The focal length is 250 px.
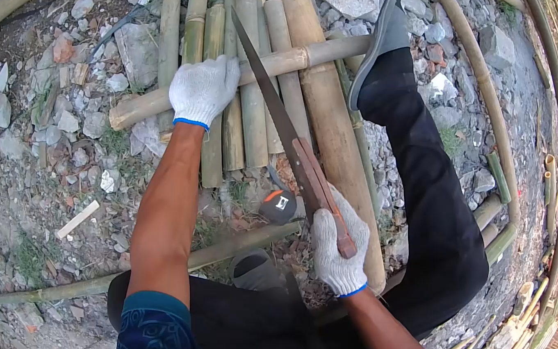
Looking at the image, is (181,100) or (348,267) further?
(181,100)

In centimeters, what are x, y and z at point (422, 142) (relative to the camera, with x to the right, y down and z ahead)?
(24.1, -4.9, 37.4)

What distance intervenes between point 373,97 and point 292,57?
6.50 inches

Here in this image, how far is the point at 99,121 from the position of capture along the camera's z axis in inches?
17.99

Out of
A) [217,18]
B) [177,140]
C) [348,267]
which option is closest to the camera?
[348,267]

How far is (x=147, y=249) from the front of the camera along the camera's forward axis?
9.52 inches

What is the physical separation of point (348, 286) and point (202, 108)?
1.145ft

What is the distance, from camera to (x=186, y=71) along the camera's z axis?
0.363 m

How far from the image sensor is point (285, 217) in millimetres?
542

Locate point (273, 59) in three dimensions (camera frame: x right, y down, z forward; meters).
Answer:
(-0.010, -0.207, 0.422)

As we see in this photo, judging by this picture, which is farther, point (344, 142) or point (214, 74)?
point (344, 142)

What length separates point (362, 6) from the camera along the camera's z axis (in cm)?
53.3

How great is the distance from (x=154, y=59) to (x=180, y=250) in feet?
1.369

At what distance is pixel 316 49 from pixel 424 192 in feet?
1.057

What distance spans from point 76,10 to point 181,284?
2.273 feet

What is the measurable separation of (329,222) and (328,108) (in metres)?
0.275

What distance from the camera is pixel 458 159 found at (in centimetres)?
67.3

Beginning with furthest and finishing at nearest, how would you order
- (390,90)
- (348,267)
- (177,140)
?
(390,90), (177,140), (348,267)

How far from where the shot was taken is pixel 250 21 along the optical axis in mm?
431

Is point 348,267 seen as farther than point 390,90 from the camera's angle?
No

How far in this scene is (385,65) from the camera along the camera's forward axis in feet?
1.267

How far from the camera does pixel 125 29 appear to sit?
43.2cm

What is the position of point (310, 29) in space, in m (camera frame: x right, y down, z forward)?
(0.067, -0.298, 0.458)
